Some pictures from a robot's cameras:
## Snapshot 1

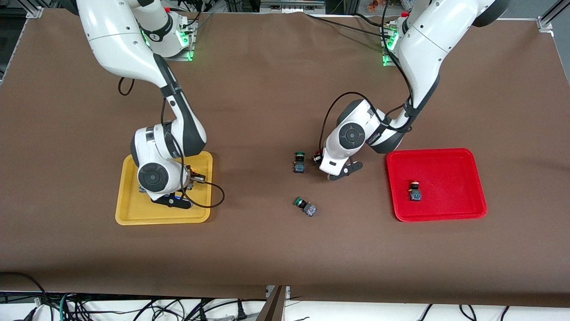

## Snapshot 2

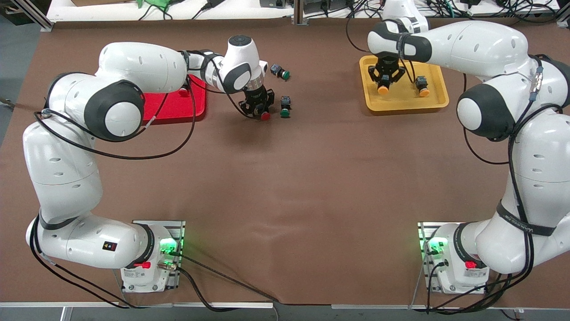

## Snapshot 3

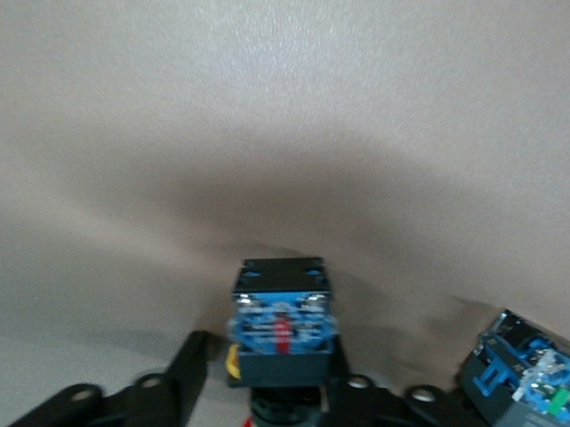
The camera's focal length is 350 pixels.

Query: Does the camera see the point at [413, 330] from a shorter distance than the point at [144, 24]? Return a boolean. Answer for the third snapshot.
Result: false
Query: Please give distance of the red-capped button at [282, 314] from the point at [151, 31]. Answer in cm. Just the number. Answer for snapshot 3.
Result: 10.7
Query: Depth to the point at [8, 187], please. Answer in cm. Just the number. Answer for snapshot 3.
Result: 13.6
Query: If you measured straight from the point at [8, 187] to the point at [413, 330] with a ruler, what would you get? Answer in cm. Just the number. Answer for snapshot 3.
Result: 17.7
